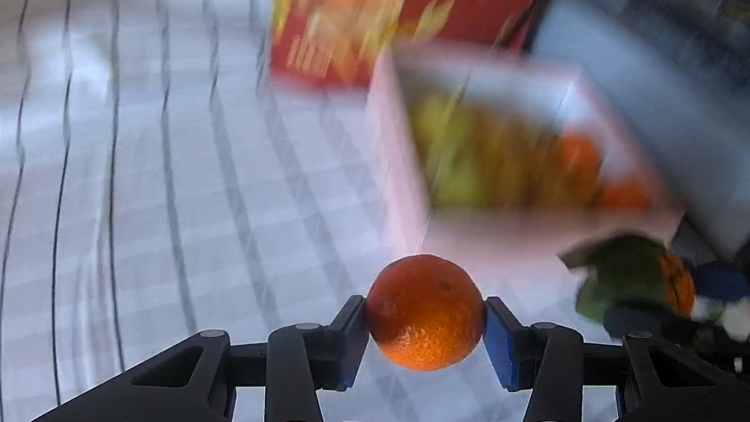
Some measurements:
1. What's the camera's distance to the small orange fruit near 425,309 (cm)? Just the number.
13.1
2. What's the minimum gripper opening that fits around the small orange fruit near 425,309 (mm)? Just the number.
37
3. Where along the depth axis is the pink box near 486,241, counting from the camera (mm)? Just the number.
236
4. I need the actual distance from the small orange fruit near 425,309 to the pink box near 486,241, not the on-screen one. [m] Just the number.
0.111
